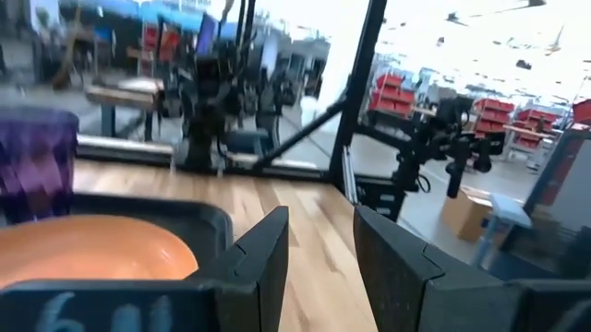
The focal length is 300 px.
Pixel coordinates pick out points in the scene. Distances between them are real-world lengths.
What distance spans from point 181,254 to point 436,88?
5.06 m

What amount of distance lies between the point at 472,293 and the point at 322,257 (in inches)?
17.76

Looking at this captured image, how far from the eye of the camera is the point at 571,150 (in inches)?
50.83

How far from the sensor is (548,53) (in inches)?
155.00

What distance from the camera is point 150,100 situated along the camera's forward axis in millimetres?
1615

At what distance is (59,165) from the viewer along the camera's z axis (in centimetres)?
37.7

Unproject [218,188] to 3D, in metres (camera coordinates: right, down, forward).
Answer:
(-0.175, 0.044, 0.662)

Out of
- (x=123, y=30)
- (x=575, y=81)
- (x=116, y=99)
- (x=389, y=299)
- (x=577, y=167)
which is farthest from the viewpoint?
(x=575, y=81)

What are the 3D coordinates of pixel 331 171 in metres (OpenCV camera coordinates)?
(0.094, 0.009, 0.821)

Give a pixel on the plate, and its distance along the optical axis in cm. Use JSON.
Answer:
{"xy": [83, 249], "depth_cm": 37.1}

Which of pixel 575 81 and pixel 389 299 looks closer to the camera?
pixel 389 299

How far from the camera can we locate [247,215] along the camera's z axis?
0.57 meters

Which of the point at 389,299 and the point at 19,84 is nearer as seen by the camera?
the point at 389,299

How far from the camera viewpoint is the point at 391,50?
4.83 m

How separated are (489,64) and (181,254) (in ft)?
16.83

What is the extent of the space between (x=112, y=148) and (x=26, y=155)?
388mm

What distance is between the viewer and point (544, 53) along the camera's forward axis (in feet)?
12.98

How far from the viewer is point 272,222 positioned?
0.292 feet
